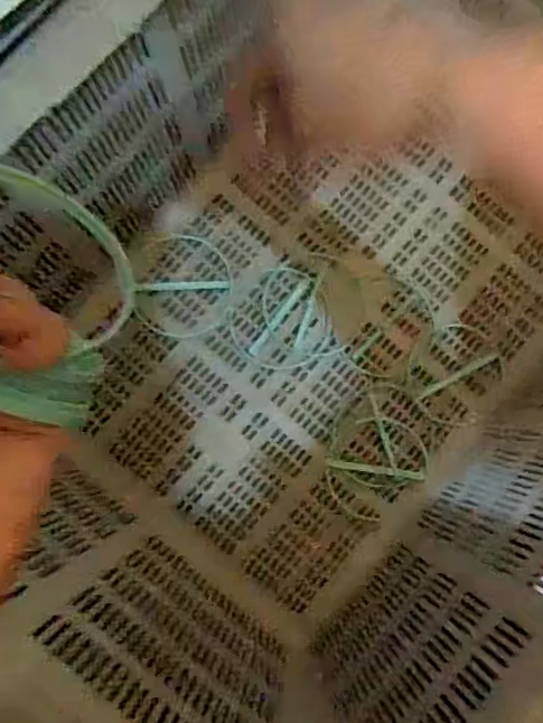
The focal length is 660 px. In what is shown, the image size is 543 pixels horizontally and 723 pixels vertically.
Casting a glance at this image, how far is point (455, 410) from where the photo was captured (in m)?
0.564

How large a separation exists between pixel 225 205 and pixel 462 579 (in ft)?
1.202

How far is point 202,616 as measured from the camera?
18.24 inches

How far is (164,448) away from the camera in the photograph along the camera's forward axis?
564mm

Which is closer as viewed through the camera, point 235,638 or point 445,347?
point 235,638

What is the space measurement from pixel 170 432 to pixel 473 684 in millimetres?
323

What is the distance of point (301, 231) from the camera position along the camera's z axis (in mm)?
588

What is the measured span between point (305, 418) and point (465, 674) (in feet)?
0.881

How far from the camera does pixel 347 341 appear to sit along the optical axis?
22.50 inches

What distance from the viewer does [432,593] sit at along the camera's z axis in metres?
0.430

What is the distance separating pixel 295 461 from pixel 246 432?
0.048m

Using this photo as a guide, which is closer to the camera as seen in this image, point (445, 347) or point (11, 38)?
point (11, 38)

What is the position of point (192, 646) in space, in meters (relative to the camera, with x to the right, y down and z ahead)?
(-0.051, 0.183, 0.417)

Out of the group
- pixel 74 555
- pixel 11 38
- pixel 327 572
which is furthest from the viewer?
pixel 327 572

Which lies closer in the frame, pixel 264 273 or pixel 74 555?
pixel 74 555

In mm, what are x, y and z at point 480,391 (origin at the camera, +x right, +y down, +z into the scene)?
(182, 26, 565)

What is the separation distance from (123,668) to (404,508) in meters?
0.283

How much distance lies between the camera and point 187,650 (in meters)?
0.406

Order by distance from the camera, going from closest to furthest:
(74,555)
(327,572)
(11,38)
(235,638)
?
(11,38)
(74,555)
(235,638)
(327,572)

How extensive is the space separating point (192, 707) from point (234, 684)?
60 millimetres

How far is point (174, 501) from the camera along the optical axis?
55.7 centimetres

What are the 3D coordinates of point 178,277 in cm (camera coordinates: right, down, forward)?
(-7.8, -7.1, 57.7)

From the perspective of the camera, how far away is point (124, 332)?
1.844ft
